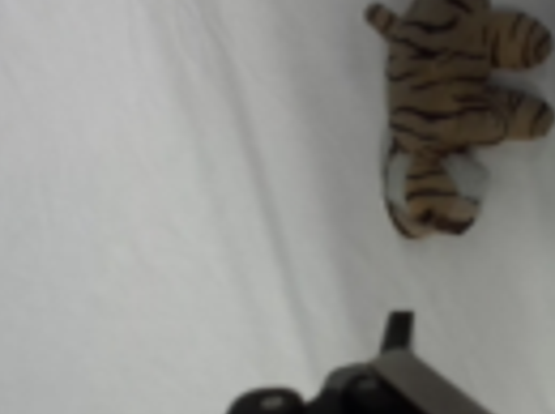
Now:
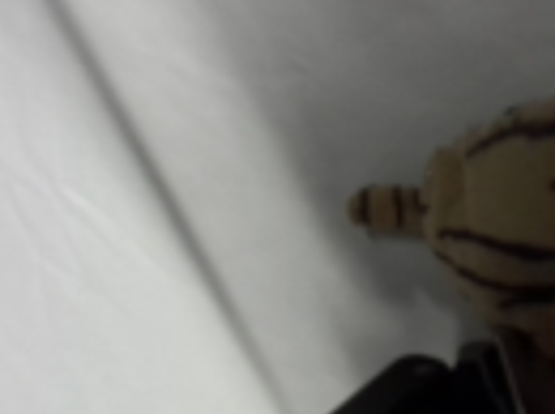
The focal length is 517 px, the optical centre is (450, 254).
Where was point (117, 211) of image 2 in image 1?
[234, 33]
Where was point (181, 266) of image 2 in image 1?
[261, 70]
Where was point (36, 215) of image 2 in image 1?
[188, 26]
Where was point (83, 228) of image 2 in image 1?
[212, 38]
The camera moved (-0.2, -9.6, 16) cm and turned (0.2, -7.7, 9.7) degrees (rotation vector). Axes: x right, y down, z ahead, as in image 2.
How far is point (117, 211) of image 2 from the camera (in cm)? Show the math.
Match in image 1: (234, 33)
Lens distortion: small
Without the rotation = (234, 33) rotated by (-0.2, 7.7, -9.7) degrees = (280, 78)
Shift in x = 280 − 117 = 163 px
Pixels from centre = 280 − 450 = -170 px
Depth = (focal length × move right − pixels from centre × move ahead) ÷ shift = (517 × (-0.2) − (-170) × 16) ÷ 163 = (-103.4 − (-2720)) ÷ 163 = 2616.6 ÷ 163 = 16.1 cm
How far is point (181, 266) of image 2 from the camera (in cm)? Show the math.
Match in image 1: (261, 70)
Lens distortion: small
Without the rotation = (261, 70) rotated by (-0.2, 7.7, -9.7) degrees = (310, 107)
Shift in y = 107 − 266 = -159 px
Pixels from centre = 107 − 254 = -147 px
Depth = (focal length × move down − pixels from centre × move ahead) ÷ shift = (517 × (-9.6) − (-147) × 16) ÷ (-159) = (-4963.2 − (-2352)) ÷ (-159) = -2611.2 ÷ (-159) = 16.4 cm
